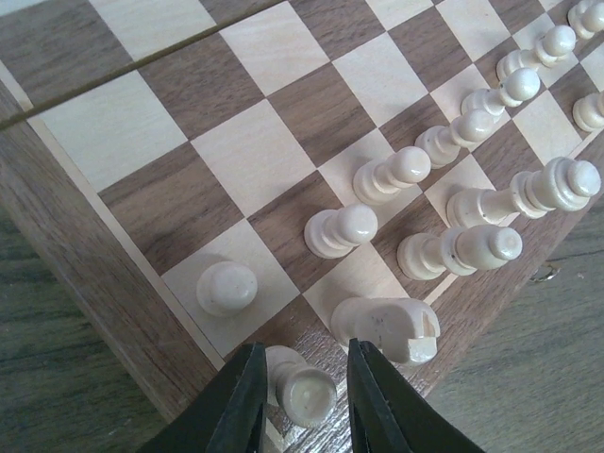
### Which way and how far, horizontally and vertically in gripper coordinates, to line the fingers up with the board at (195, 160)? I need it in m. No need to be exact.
left by 0.03 meters; up by 0.04 meters

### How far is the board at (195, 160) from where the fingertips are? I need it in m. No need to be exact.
roughly 0.07 meters

